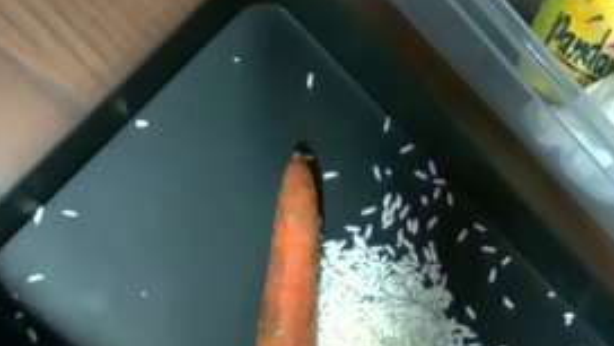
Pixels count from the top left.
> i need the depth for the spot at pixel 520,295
33.2 cm
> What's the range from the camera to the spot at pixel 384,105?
31.4 cm
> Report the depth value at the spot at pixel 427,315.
32.5 cm
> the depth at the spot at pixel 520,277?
33.2 cm
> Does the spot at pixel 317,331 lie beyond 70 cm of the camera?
nope
